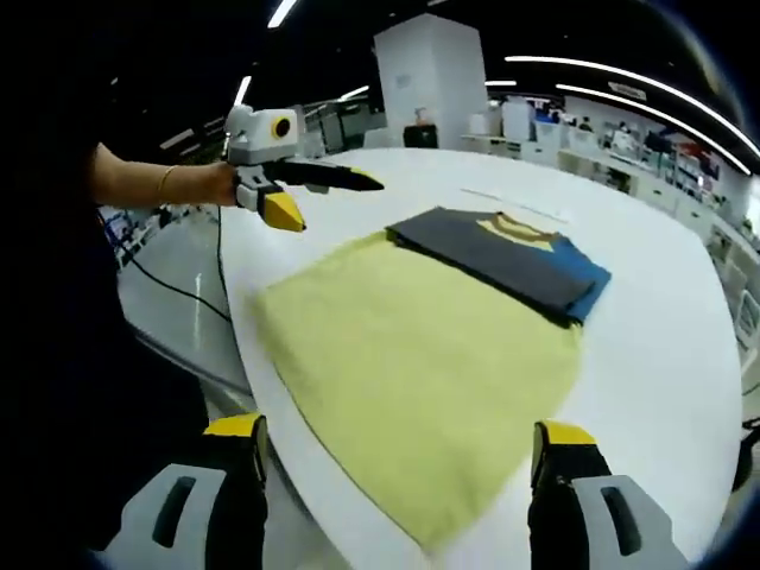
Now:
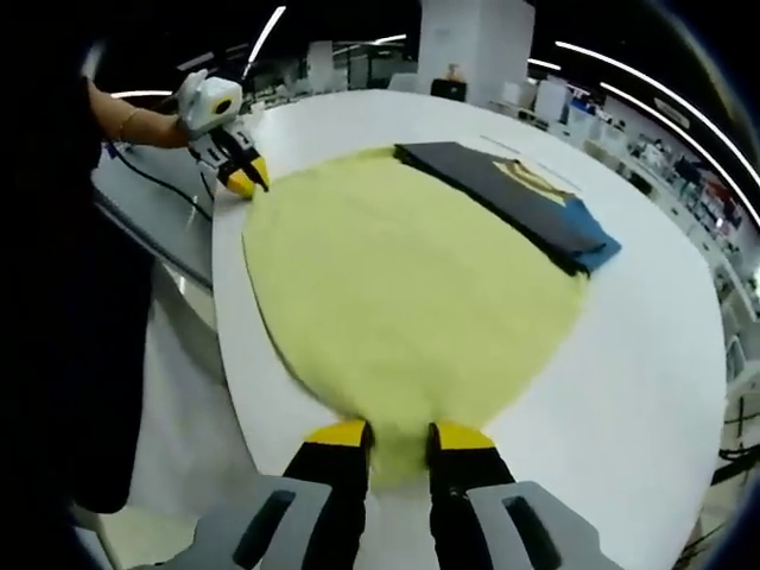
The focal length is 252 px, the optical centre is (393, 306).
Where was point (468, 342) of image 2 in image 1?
[480, 421]
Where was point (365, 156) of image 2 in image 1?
[360, 244]
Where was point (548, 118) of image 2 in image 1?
[518, 139]
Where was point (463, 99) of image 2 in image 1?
[436, 143]
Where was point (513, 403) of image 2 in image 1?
[524, 461]
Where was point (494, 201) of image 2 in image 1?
[486, 272]
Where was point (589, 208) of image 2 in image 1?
[575, 242]
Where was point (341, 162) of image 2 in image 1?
[339, 255]
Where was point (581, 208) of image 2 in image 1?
[568, 246]
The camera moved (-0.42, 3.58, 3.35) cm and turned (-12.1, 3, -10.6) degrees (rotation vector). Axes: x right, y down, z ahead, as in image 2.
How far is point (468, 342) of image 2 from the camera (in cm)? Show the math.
In image 1: (480, 421)
Lens distortion: too large to triangulate
Estimated depth ≈ 14.7 cm
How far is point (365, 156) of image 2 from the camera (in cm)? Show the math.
In image 1: (360, 244)
Lens distortion: too large to triangulate
Estimated depth ≈ 31.9 cm
